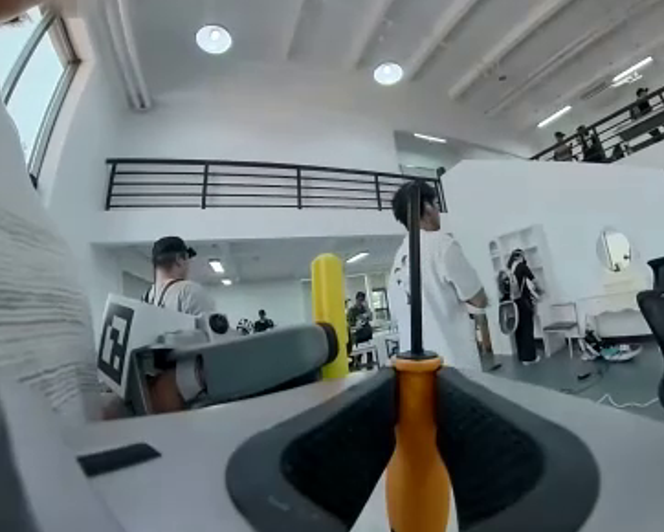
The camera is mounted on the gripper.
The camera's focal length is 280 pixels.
[INFO] lens-to-orange-handled screwdriver at (417, 477) distance: 0.10 m
[INFO] the point at (296, 178) camera distance: 4.64 m
[INFO] camera-to-point at (644, 298) distance: 0.75 m
[INFO] the point at (420, 395) distance from viewpoint: 0.10 m
